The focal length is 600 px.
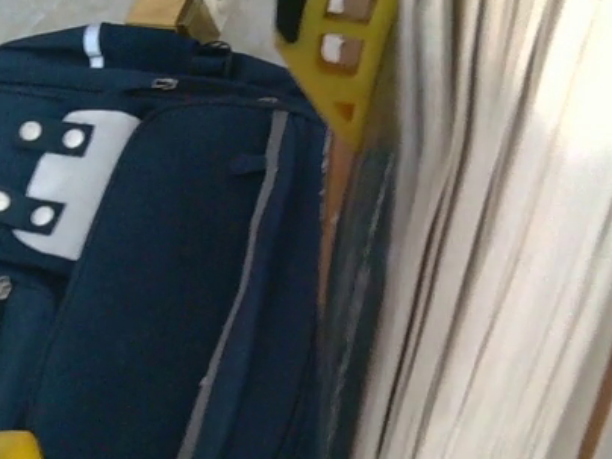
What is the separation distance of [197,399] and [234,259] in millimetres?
79

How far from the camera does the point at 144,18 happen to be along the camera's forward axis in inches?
18.40

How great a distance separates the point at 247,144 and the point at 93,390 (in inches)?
6.63

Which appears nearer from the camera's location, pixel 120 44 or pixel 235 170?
pixel 235 170

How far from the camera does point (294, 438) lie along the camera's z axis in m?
0.290

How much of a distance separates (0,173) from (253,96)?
7.18 inches

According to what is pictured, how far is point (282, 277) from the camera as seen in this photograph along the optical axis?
325 mm

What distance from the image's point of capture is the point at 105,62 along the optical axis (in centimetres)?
45.3

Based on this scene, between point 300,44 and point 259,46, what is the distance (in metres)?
0.370

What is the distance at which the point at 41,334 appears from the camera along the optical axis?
0.352 meters

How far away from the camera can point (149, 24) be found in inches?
18.26

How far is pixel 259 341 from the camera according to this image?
0.312 metres

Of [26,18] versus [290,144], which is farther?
[26,18]

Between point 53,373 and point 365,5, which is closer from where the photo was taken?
point 365,5

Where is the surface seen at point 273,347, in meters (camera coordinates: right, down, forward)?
(-0.017, 0.062, 0.310)

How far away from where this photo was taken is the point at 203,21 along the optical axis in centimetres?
47.6

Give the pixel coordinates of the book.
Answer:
[527, 261]

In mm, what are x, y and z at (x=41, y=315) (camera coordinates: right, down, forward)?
(-162, 53, 357)
